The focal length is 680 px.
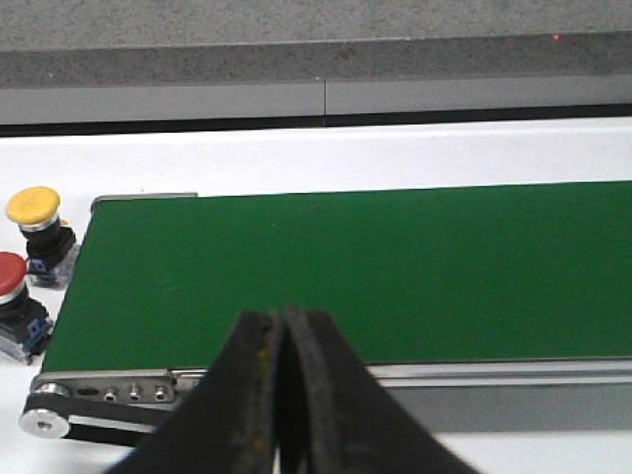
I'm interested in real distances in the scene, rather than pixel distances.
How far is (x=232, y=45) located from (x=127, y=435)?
35.7cm

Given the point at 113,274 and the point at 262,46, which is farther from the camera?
the point at 262,46

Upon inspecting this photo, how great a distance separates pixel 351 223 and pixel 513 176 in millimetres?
207

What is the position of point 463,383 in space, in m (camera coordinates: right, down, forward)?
(0.084, 0.084, 0.405)

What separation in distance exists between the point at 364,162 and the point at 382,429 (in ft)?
1.843

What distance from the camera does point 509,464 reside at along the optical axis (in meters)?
0.426

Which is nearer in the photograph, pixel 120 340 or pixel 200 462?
pixel 200 462

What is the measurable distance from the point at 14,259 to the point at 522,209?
1.129 ft

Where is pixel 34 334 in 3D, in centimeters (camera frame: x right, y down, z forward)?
(-19.4, 6.7, 47.1)

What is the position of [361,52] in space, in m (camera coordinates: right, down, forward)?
(0.041, -0.168, 0.618)

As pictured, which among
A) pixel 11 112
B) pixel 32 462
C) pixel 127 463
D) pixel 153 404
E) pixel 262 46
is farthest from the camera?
pixel 11 112

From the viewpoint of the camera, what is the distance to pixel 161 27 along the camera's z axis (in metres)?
0.632

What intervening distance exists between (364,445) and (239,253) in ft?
1.265

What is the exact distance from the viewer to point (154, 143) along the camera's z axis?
26.11 inches

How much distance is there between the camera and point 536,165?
24.51 inches

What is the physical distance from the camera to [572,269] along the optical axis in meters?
0.440

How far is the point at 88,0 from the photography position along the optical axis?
0.676 m

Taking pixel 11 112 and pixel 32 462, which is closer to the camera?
pixel 32 462

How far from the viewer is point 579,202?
0.484 m

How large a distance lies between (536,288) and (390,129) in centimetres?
28.3

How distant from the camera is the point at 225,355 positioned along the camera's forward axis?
3.80 inches

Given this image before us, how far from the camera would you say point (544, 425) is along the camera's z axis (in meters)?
0.443

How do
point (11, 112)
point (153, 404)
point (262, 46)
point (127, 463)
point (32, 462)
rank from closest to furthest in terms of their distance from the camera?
point (127, 463), point (153, 404), point (32, 462), point (262, 46), point (11, 112)
